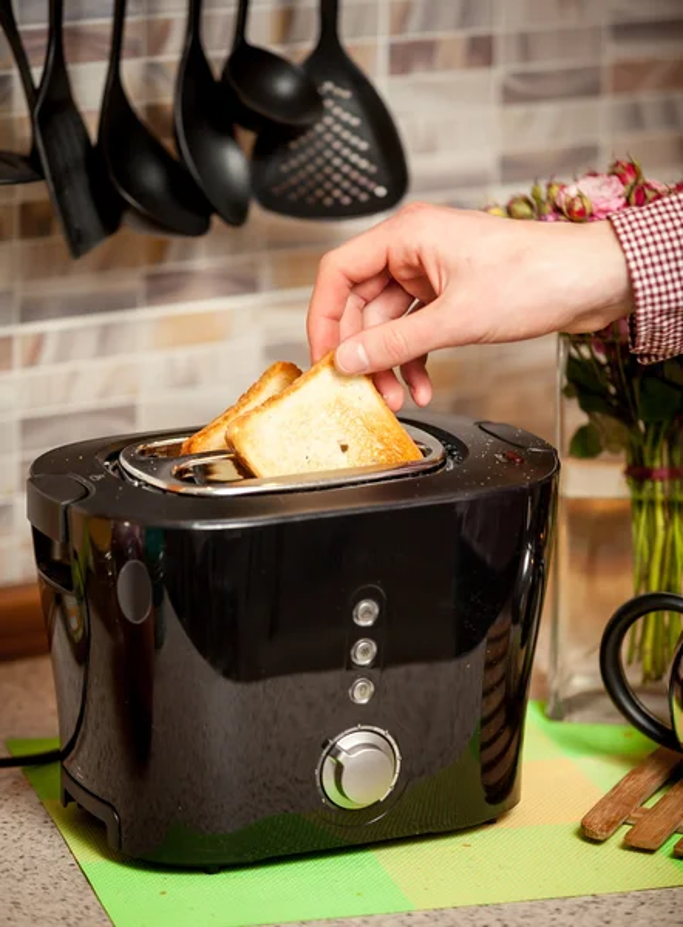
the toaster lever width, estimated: 0.033 m
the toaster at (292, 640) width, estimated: 0.255 m
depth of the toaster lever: 1.168 m
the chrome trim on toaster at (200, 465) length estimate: 0.171 m
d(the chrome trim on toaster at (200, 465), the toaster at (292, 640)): 0.115 m
